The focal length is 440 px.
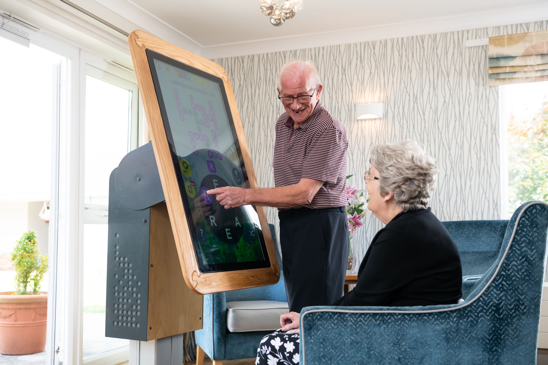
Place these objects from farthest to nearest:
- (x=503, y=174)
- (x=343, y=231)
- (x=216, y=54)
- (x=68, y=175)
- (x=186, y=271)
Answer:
(x=216, y=54)
(x=503, y=174)
(x=68, y=175)
(x=343, y=231)
(x=186, y=271)

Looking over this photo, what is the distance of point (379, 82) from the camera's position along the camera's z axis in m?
3.60

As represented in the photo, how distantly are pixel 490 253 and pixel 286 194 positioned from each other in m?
2.00

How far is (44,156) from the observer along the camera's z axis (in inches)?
120

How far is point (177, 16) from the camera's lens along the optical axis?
10.9 feet

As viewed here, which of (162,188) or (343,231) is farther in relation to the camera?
(343,231)

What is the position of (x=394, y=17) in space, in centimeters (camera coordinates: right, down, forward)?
(93, -128, 338)

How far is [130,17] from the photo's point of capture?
10.2 ft

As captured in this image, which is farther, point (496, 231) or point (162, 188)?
point (496, 231)

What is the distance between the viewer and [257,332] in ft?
8.66

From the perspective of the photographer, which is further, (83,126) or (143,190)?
(83,126)

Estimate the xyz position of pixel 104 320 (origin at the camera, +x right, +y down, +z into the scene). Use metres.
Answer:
(-1.17, 0.95, 3.02)

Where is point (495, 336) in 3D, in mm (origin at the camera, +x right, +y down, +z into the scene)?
(527, 367, 1041)

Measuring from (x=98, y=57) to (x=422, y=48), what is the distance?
8.08 ft

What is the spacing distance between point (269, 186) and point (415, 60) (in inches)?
62.9

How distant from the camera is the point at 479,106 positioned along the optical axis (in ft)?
11.1

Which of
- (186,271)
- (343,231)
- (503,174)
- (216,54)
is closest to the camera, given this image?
(186,271)

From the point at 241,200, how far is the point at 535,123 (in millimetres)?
2888

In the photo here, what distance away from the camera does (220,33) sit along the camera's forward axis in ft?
12.2

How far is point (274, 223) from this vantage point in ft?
12.5

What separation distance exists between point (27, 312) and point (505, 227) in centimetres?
331

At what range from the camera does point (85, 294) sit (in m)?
2.96

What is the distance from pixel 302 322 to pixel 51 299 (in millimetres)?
2252
